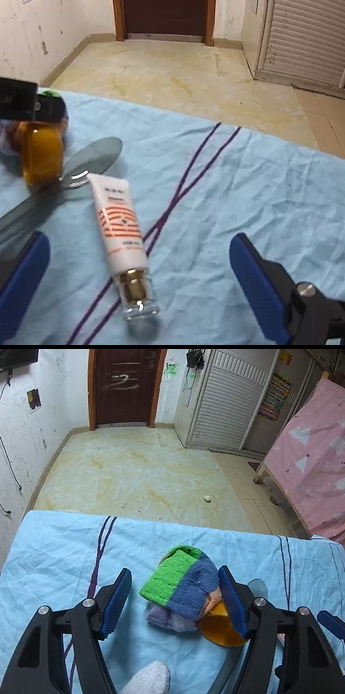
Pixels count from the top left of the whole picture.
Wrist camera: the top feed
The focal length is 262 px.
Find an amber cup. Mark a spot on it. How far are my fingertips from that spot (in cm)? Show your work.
Where the fingertips would meet: at (141, 242), depth: about 12.9 cm
Amber cup: at (42, 154), depth: about 15.6 cm
Ahead = object depth - fingertip depth = 15.6 - 12.9 = 2.7 cm
Right of the fingertips: about -6.2 cm
Down from the fingertips: about -4.7 cm
Distance = sqrt(ahead^2 + right^2 + down^2) = sqrt(2.7^2 + (-6.2)^2 + (-4.7)^2) = 8.2 cm
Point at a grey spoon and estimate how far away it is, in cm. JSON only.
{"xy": [32, 200], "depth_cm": 16.2}
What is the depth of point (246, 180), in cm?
16.4
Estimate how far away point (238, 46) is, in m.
2.080
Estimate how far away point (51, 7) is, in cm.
158.9
